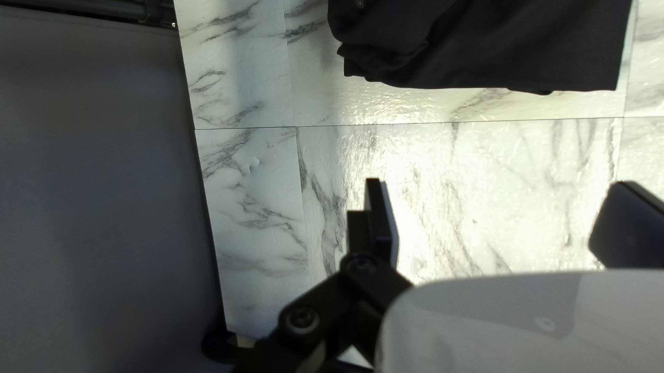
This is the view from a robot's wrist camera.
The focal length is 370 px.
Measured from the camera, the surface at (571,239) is thirty-four centimetres away.
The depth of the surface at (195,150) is fifty-three centimetres.
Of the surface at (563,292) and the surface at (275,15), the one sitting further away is the surface at (275,15).
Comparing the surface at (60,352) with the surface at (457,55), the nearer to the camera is the surface at (457,55).
